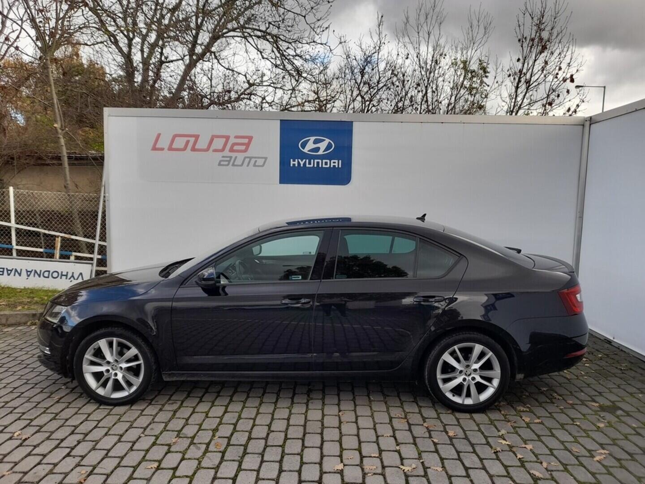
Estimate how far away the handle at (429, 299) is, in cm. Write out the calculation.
Opposite edges: (412, 299), (446, 299)
Physical size ≈ 24.8 cm
Apparent size = 446 − 412 = 34 px
Focal length ≈ 470 px
Distance = focal length × physical size ÷ apparent size = 470 × 24.8 ÷ 34 = 342.8 cm
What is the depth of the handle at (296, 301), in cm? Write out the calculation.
Opposite edges: (280, 302), (312, 302)
Physical size ≈ 23.6 cm
Apparent size = 312 − 280 = 32 px
Distance = focal length × physical size ÷ apparent size = 470 × 23.6 ÷ 32 = 346.6 cm
